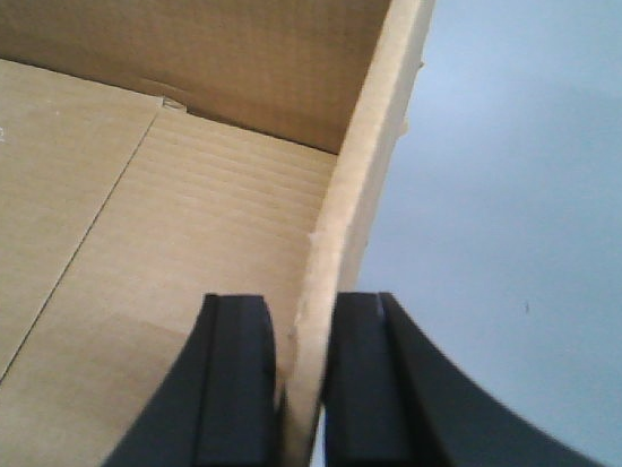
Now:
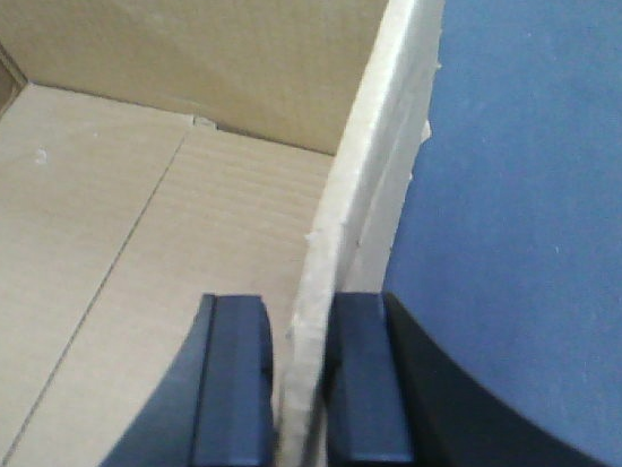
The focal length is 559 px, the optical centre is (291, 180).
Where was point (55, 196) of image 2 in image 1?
[21, 182]
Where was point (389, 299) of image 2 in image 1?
on the gripper
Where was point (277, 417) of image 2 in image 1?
moved
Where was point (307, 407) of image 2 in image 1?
moved
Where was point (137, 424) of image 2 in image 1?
on the gripper
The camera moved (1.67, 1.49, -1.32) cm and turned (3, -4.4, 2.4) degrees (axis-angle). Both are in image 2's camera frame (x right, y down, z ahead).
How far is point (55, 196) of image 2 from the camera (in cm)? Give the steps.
In image 1: (21, 182)
Lens distortion: small
With the camera's turn undone = (21, 182) rotated by (-3, 4.4, -2.4) degrees = (73, 221)
Disparity in y = 221 − 196 = 25 px
Pixels from centre = 221 − 180 = 41 px
Depth = (focal length × move down − pixels from centre × move ahead) ÷ disparity = (559 × 1.49 − 41 × (-1.32)) ÷ 25 = (832.91 − (-54.12)) ÷ 25 = 887.03 ÷ 25 = 35.5 cm
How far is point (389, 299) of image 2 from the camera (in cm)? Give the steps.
In image 1: it moves with the camera, so can't triangulate
Depth ≈ 10.5 cm
